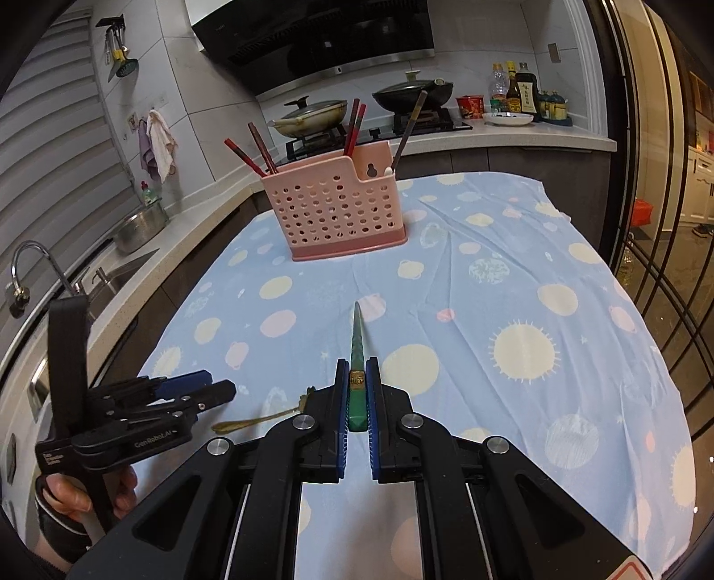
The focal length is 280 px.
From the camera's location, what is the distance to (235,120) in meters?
0.95

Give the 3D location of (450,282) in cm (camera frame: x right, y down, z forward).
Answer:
(10.5, -2.0, 30.7)

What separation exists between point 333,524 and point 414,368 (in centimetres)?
14.9

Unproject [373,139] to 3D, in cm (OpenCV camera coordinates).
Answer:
(5.1, -55.5, 84.2)

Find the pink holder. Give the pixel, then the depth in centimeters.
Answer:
(339, 214), 37.2 centimeters

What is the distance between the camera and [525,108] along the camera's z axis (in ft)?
2.49

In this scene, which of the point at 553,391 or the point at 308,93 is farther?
the point at 308,93

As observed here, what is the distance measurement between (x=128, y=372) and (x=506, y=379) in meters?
0.63

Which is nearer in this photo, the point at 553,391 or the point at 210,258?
the point at 553,391

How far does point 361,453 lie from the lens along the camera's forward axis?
18.8 centimetres

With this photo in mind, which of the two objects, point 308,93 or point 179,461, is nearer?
point 179,461

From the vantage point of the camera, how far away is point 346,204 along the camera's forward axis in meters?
0.36

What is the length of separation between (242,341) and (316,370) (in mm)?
118

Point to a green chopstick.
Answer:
[358,335]

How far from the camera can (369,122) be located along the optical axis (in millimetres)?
1148

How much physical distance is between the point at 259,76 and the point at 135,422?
1.43 metres

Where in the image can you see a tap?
(15, 271)

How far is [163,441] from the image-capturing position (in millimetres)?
118

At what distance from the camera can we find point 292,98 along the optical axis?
43.08 inches

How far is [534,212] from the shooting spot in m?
0.38
